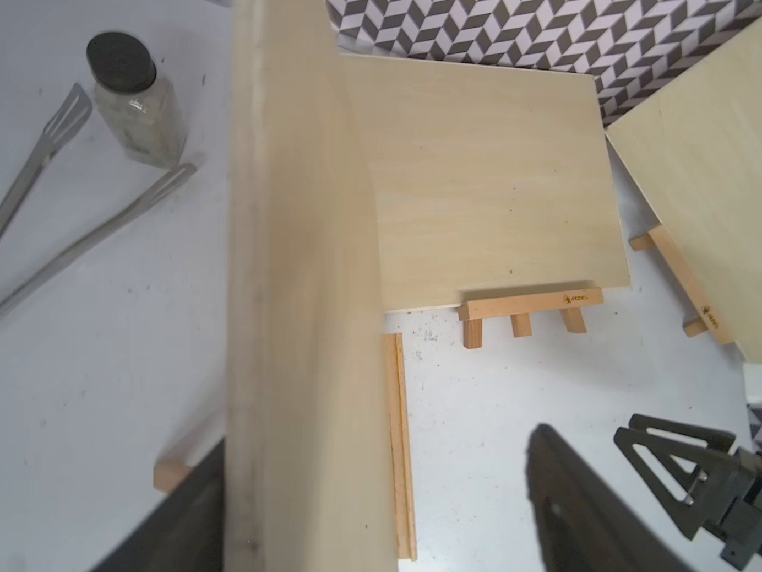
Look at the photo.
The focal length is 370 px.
side offset from the jaws to the jar = Left 19.2 cm
the black lid side-to-side offset from the jaws = Left 19.9 cm
the jar along-axis offset from fingertips = 27.6 cm
forward distance from fingertips along the tool axis to the black lid = 27.8 cm
